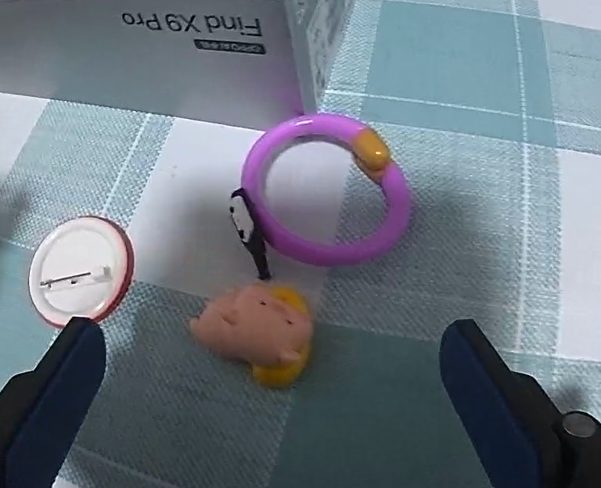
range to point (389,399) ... 0.13 m.
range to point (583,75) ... 0.16 m.
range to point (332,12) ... 0.16 m.
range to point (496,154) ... 0.16 m.
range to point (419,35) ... 0.18 m.
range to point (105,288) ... 0.15 m.
